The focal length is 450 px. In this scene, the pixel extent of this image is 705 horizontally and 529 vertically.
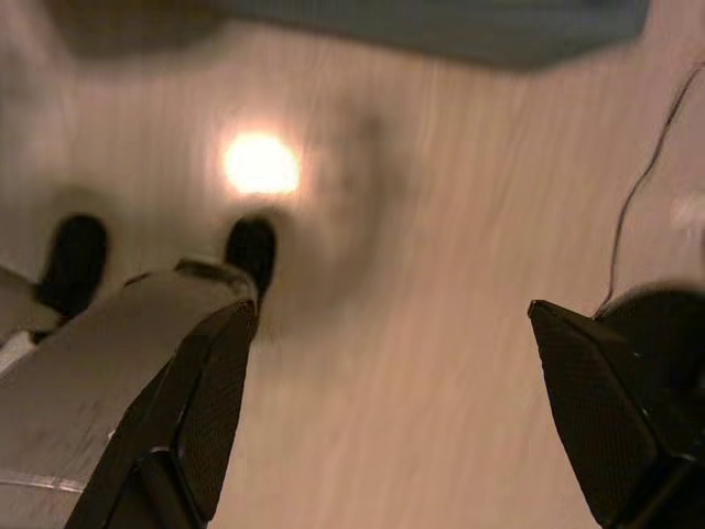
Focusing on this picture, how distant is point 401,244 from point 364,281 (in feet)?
0.245

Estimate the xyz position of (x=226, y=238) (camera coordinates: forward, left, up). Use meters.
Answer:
(0.592, 0.165, 0.028)

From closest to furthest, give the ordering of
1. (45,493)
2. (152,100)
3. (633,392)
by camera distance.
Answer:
(633,392) → (45,493) → (152,100)

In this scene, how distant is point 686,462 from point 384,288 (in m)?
0.571

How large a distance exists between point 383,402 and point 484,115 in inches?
17.24

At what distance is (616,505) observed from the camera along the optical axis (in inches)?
2.97

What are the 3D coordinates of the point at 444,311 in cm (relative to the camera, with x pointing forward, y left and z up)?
(64.9, -13.7, -7.5)

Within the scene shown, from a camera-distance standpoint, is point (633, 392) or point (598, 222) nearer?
point (633, 392)

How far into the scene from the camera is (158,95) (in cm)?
56.7

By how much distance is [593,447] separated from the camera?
3.26 inches

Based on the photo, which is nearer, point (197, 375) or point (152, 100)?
point (197, 375)

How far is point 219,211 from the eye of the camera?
23.16 inches

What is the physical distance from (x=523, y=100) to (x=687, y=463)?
2.039ft

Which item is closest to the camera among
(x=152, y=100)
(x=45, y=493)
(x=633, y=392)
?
(x=633, y=392)

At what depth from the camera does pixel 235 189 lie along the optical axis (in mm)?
587

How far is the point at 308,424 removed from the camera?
665 mm

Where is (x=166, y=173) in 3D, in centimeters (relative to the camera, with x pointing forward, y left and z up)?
(57.8, 23.8, 11.2)

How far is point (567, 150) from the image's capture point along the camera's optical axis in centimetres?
62.3

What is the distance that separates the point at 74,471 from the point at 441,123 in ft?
1.888

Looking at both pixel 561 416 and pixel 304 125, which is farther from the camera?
pixel 304 125

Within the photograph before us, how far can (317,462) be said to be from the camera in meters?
0.679

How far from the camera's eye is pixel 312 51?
567mm

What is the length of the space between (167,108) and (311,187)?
0.681 feet
